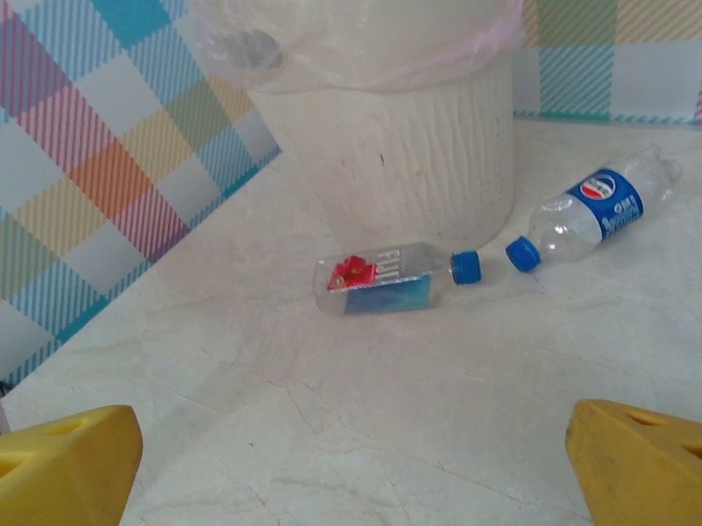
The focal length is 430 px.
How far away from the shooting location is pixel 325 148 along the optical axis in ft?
1.174

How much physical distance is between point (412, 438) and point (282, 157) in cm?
56.0

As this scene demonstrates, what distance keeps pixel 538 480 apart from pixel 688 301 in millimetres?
190

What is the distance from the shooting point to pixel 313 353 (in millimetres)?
435

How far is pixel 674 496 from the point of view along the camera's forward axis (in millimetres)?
65

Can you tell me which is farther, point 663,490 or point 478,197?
point 478,197

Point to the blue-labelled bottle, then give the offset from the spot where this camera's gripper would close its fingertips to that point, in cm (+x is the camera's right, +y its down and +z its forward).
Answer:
[593,215], offset (21.4, -7.8, 27.8)

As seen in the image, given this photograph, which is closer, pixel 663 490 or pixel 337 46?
pixel 663 490

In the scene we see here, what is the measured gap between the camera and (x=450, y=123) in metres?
0.337

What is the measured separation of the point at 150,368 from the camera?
0.504 meters

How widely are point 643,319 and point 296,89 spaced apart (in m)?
0.326

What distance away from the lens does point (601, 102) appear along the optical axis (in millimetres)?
544

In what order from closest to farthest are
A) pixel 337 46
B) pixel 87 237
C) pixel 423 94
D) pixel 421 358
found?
pixel 337 46
pixel 423 94
pixel 421 358
pixel 87 237

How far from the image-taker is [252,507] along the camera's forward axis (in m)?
0.347

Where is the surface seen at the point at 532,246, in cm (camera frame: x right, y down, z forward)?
(16.9, -1.7, 38.8)

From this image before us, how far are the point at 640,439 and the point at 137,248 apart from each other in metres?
0.742

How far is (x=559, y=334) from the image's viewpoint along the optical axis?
35.8cm

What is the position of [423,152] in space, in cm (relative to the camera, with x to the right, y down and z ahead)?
(6.3, -9.1, 35.0)
